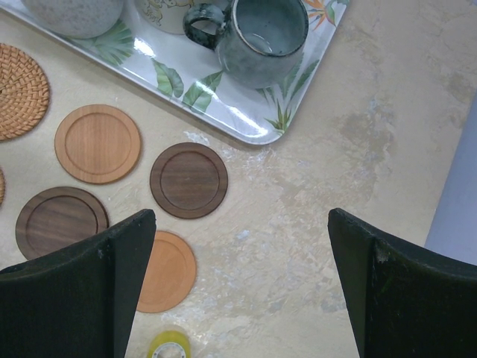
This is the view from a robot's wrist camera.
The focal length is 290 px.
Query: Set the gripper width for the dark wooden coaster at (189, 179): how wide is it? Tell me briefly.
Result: Approximately 0.090 m.
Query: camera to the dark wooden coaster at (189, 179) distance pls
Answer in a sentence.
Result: I'd estimate 0.343 m.
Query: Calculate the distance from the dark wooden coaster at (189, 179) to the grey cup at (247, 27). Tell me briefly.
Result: Best guess: 0.196 m.
